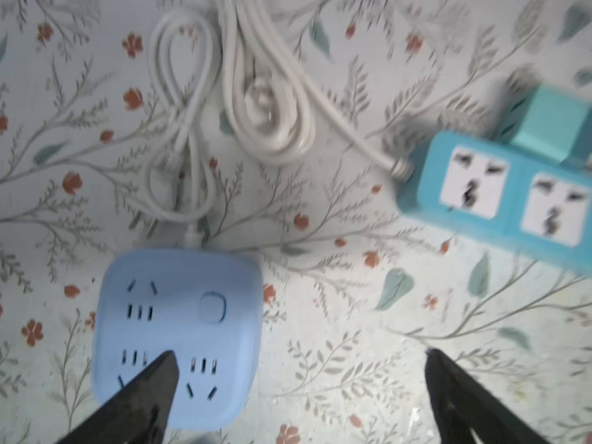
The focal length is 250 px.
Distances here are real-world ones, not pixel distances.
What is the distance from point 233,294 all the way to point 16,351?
0.175m

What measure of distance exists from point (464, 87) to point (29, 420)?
1.271ft

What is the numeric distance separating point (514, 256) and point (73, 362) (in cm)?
32.3

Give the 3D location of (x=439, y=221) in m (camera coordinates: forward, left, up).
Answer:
(0.161, -0.094, 0.000)

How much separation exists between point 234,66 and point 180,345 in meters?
0.176

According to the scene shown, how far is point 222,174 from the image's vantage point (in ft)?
0.608

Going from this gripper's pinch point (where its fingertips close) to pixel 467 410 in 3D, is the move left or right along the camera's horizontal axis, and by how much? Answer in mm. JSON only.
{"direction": "right", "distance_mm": 47}

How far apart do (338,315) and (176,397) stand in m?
0.111

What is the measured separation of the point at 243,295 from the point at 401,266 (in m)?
0.110

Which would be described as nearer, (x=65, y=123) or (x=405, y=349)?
(x=405, y=349)

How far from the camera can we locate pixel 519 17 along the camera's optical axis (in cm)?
18.1

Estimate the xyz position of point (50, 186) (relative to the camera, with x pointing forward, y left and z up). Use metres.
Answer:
(0.191, 0.184, 0.025)

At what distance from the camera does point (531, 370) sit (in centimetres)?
16.8

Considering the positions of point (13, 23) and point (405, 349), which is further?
point (13, 23)

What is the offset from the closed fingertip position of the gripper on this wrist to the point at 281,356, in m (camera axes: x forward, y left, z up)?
(0.083, 0.011, -0.038)

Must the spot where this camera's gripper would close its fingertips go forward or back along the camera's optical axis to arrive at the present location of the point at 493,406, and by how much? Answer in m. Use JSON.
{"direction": "back", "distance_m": 0.030}

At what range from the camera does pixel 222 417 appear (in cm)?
14.9

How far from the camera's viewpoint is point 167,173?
187 mm

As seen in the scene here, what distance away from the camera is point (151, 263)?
157mm

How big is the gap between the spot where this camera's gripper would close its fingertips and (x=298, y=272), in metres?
0.087

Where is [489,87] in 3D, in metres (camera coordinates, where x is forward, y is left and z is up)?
(0.180, -0.142, 0.093)

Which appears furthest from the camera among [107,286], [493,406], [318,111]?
[318,111]

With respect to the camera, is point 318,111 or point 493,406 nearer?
point 493,406

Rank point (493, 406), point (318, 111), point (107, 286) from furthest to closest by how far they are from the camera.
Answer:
point (318, 111) > point (107, 286) > point (493, 406)

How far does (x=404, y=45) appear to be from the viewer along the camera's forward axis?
0.604 feet

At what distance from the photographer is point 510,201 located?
0.482 feet

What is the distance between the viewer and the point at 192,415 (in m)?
0.150
